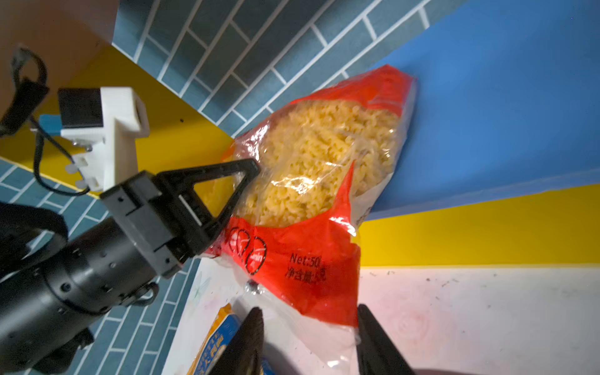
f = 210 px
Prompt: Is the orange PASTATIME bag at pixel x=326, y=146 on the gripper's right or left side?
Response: right

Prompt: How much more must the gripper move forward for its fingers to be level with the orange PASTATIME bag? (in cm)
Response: 10.0 centimetres

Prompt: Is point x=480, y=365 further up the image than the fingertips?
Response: no

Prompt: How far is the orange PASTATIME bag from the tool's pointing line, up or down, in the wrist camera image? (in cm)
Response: 4.6 centimetres up

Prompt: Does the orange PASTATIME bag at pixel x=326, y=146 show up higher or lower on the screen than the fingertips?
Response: higher

